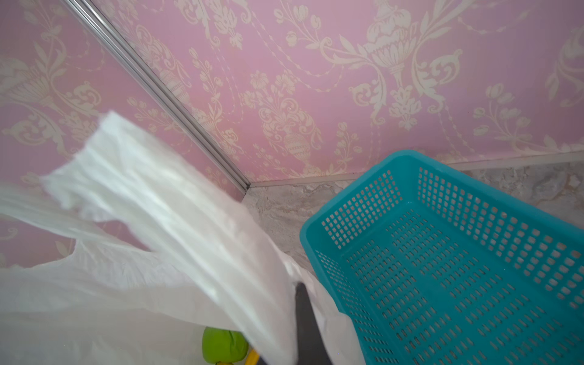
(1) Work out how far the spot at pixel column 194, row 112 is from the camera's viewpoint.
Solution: 64.8 cm
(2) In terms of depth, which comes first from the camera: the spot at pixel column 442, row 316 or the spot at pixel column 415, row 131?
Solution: the spot at pixel column 442, row 316
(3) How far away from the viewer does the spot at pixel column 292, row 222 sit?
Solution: 56.5 cm
